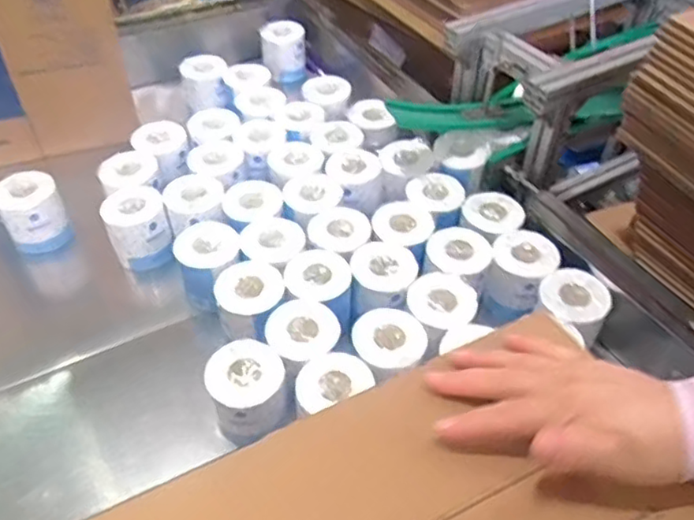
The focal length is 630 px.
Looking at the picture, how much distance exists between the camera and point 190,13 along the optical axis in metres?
1.46

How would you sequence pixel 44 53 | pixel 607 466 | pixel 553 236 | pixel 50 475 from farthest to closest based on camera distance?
1. pixel 44 53
2. pixel 553 236
3. pixel 50 475
4. pixel 607 466

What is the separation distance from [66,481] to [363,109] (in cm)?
82.1

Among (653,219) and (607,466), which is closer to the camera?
(607,466)

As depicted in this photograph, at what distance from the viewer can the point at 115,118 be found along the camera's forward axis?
1269 mm

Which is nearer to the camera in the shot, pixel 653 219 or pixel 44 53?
pixel 653 219

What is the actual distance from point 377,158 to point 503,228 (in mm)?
263

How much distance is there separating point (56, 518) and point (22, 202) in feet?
1.71

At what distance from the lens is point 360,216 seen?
1020 mm

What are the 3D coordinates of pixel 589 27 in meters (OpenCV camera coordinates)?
(0.491, -0.470, 1.280)

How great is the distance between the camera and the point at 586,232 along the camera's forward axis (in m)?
0.96

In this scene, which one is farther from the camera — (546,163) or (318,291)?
(546,163)

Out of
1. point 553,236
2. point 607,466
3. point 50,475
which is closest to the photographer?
point 607,466

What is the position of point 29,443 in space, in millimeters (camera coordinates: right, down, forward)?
(-435, 251, 866)

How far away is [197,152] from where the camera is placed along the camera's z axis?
113.9cm

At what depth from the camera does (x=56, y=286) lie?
46.38 inches

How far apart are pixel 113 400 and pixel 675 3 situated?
134.4 cm

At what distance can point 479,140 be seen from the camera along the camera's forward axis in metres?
1.14

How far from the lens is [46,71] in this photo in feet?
3.84

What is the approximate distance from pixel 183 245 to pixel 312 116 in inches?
16.15

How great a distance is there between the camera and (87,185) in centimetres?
132.7

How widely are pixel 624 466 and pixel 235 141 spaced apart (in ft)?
3.14

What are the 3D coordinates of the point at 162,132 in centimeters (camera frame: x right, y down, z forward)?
(-35.1, -24.2, 120.1)
